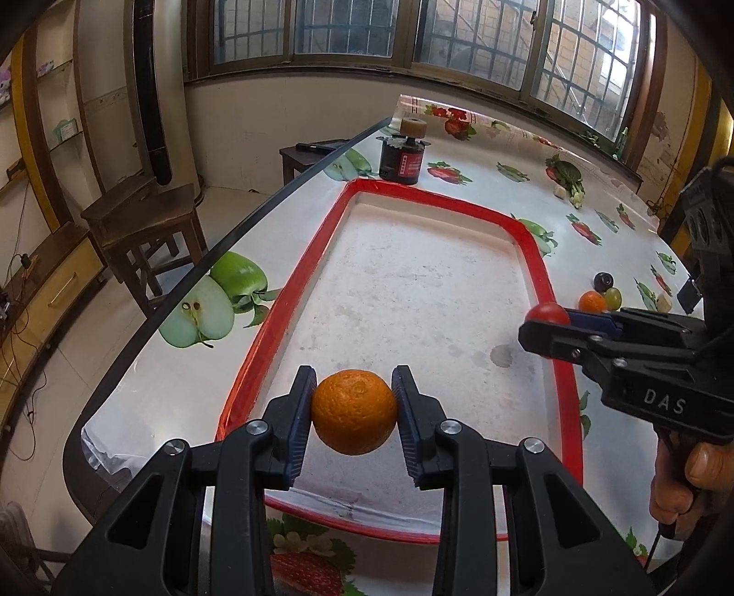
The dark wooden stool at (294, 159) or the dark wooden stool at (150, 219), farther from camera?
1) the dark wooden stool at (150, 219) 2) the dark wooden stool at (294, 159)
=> 2
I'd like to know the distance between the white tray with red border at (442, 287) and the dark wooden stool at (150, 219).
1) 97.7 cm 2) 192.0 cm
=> 1
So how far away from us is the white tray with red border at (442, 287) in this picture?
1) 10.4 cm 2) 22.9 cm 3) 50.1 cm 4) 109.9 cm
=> 2
